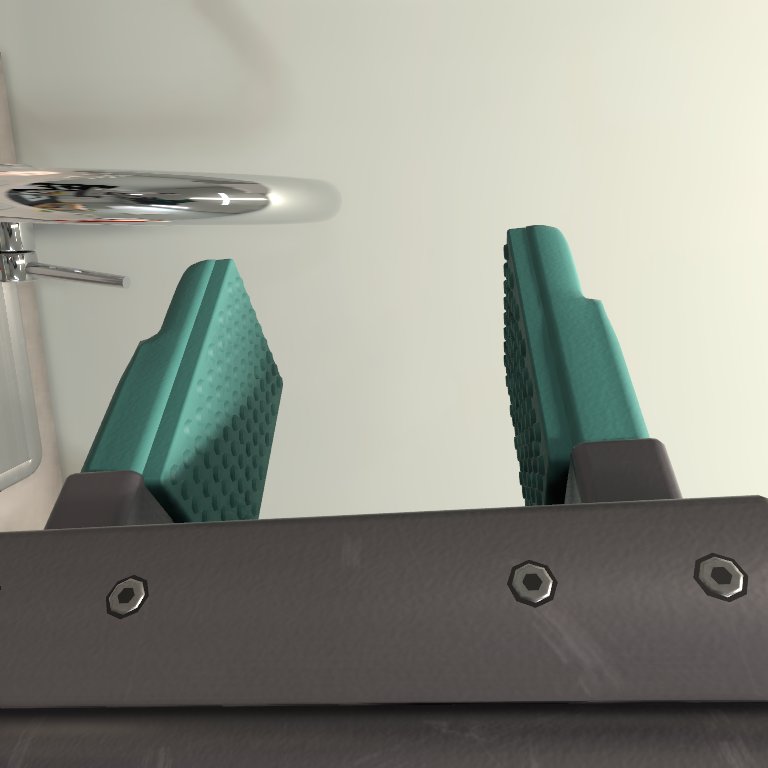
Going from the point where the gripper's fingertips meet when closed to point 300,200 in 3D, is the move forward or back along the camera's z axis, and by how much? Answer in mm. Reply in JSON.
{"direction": "forward", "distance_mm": 166}

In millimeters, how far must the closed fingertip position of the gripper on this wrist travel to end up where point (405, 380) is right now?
390

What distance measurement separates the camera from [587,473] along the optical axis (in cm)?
7.4

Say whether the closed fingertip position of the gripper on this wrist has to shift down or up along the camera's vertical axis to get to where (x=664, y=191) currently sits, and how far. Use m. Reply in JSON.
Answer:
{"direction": "up", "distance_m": 0.121}

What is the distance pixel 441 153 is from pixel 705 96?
18.1 centimetres

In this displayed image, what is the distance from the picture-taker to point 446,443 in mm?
527

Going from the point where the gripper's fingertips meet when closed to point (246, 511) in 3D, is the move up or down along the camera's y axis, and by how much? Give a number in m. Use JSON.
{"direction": "down", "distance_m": 0.039}

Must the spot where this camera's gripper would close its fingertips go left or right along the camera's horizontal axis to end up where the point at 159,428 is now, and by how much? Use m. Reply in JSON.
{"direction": "left", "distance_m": 0.033}

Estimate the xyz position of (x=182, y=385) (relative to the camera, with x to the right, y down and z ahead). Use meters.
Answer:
(-0.032, 0.000, 0.098)

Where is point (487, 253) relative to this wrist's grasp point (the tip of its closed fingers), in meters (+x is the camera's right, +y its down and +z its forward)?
(0.081, -0.087, 0.343)

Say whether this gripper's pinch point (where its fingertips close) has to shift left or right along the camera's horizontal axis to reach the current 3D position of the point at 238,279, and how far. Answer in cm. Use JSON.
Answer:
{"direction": "left", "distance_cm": 2.8}

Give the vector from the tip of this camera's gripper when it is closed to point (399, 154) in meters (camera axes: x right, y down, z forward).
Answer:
(0.013, -0.162, 0.340)

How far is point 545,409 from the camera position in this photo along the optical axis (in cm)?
8.4

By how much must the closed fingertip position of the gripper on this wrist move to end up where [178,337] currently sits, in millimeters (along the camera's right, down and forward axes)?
(-34, 7, -26)

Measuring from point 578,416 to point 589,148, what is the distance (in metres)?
0.412

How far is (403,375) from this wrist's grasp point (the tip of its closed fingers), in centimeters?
38.9

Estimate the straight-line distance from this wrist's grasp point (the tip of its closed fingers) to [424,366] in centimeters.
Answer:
38.3

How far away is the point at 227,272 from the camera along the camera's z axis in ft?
0.383

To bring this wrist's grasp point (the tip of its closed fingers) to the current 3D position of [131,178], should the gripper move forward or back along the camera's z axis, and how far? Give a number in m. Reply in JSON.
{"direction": "forward", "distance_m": 0.122}

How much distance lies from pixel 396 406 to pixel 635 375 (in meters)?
0.194
